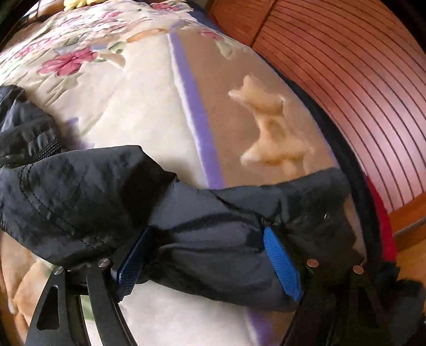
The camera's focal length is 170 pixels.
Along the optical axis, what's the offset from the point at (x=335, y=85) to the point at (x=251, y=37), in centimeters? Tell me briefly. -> By about 17.3cm.
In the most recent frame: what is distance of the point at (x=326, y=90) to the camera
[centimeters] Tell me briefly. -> About 25.3cm.
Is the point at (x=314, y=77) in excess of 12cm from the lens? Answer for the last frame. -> yes
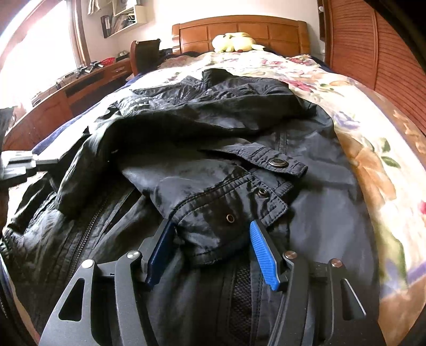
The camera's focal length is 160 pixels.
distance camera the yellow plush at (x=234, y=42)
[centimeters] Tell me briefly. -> Somewhere near 110.4cm.
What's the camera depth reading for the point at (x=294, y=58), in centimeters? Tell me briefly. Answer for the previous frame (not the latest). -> 29.9cm or so.
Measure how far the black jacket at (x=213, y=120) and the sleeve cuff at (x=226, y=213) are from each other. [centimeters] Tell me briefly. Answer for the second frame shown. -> Looks like 12.9cm.
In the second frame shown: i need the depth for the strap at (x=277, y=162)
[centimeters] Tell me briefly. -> 13.9cm, roughly.
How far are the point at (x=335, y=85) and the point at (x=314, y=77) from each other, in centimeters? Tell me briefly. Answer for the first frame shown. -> roughly 5.2cm
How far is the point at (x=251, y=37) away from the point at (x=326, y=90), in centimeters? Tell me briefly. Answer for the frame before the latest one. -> 31.7cm or so.
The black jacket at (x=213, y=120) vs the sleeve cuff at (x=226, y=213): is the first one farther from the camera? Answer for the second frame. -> yes
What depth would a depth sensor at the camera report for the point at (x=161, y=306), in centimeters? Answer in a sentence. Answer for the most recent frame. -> Its depth is about 7.8cm.
